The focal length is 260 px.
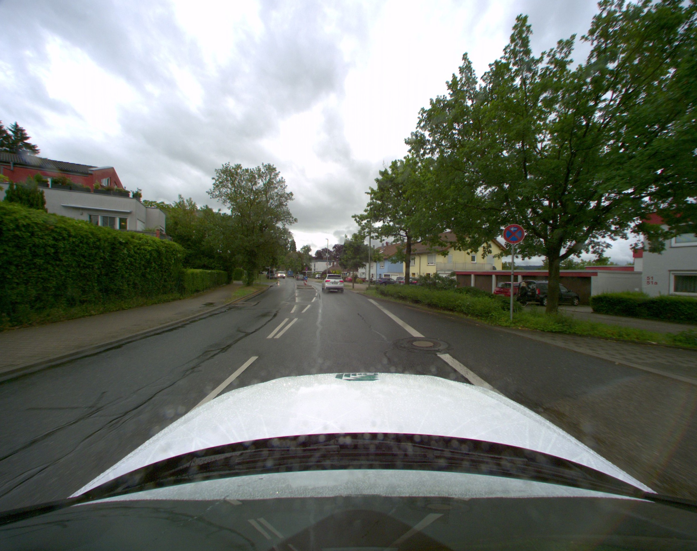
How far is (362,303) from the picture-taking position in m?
13.9

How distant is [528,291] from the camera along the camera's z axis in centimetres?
1660

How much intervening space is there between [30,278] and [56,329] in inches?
68.0

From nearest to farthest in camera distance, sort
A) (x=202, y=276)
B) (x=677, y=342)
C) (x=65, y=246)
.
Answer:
1. (x=677, y=342)
2. (x=65, y=246)
3. (x=202, y=276)

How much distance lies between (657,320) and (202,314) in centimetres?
1944

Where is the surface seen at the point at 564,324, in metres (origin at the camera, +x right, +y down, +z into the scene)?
(5.99, 1.43, 7.42)

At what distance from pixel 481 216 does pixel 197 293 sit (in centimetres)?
1880

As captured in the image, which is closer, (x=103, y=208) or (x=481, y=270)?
(x=103, y=208)

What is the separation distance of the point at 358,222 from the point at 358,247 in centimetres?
1154

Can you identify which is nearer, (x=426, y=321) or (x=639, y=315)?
(x=426, y=321)

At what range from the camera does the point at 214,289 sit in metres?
24.5

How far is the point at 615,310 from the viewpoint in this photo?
1339 centimetres

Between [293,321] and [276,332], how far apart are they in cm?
162

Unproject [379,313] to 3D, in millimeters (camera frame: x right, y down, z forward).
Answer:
(1045, 1539, 10384)

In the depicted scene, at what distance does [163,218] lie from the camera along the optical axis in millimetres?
27102

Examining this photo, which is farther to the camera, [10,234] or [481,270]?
[481,270]

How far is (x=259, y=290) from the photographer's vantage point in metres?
25.5

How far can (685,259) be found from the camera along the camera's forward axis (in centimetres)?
1431

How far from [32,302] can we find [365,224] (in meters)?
17.7

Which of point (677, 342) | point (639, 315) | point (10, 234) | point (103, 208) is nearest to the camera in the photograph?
point (10, 234)

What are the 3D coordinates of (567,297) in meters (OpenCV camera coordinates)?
(14.25, 1.52, 17.34)

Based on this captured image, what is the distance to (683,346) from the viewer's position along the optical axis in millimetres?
6682

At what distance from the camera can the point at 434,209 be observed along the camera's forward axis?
38.8ft
